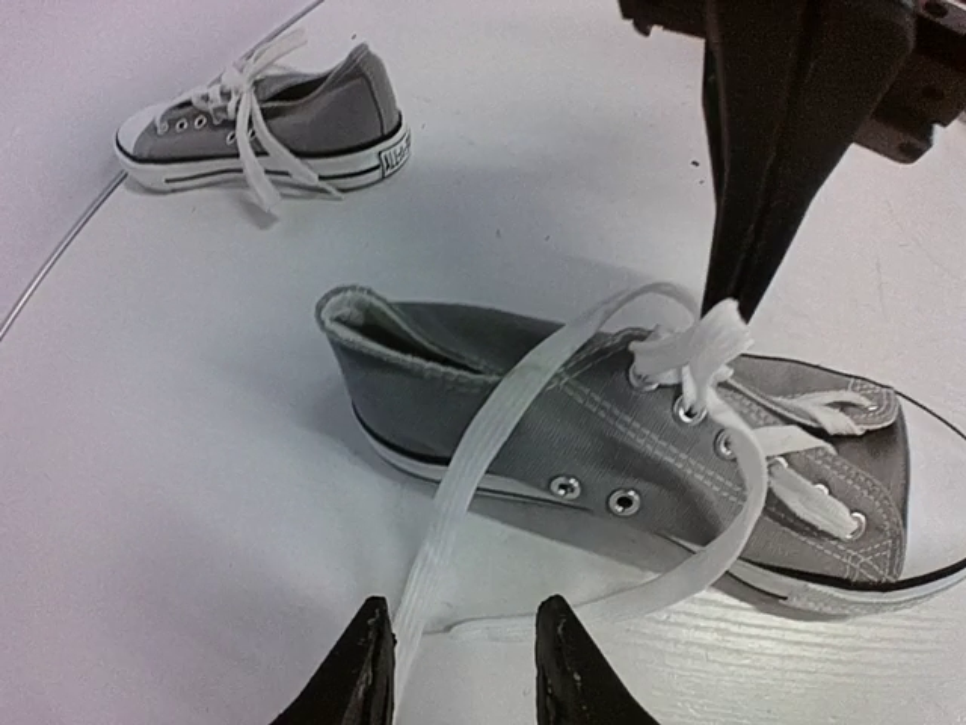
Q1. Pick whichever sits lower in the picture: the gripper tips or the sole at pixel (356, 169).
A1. The gripper tips

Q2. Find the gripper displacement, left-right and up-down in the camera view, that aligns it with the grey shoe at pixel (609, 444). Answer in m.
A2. Right 0.038 m, up 0.006 m

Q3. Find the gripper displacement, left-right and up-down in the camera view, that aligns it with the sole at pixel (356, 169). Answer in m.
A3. Left 0.064 m, up 0.063 m

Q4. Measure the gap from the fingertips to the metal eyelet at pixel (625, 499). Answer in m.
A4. 0.062 m

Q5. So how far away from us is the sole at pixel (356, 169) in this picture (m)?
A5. 0.270 m

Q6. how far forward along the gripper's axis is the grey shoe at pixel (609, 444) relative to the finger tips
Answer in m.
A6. 0.050 m

